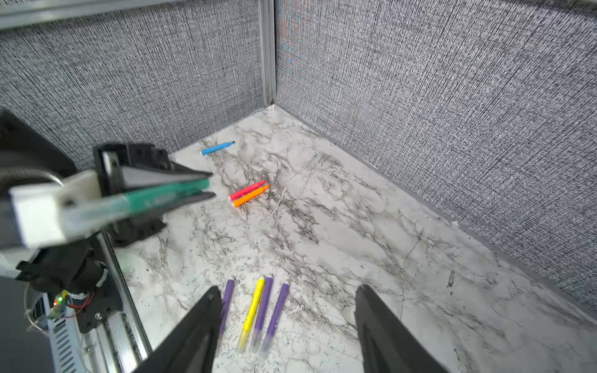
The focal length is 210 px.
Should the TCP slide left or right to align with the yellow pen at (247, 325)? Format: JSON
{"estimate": "left"}
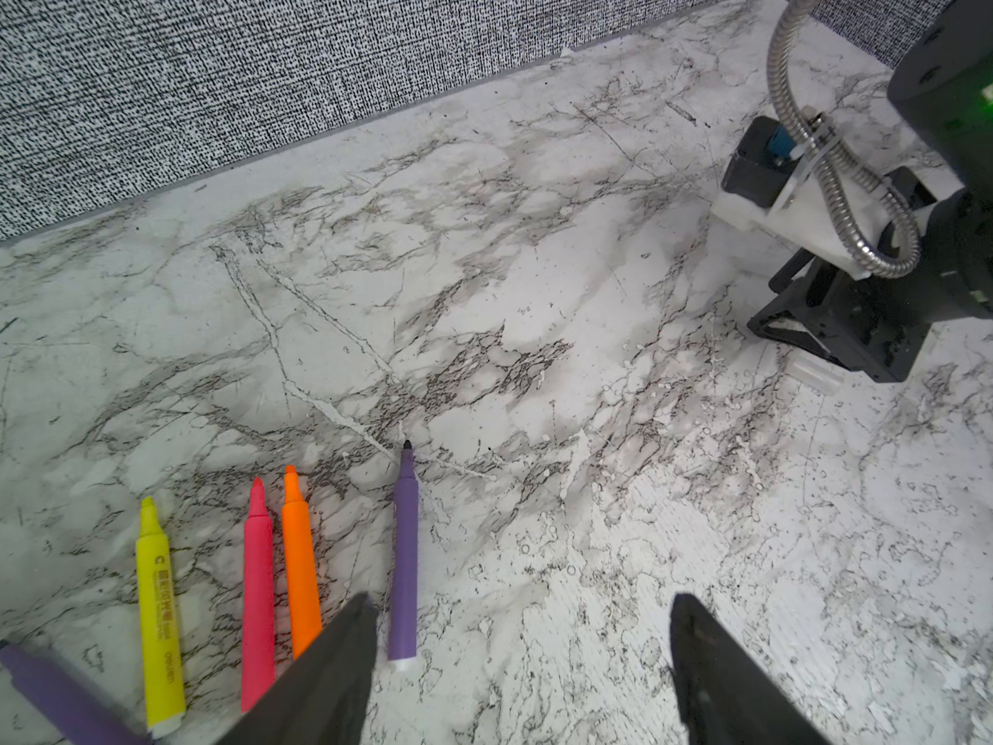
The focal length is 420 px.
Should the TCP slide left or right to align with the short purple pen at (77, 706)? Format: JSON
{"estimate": "left"}
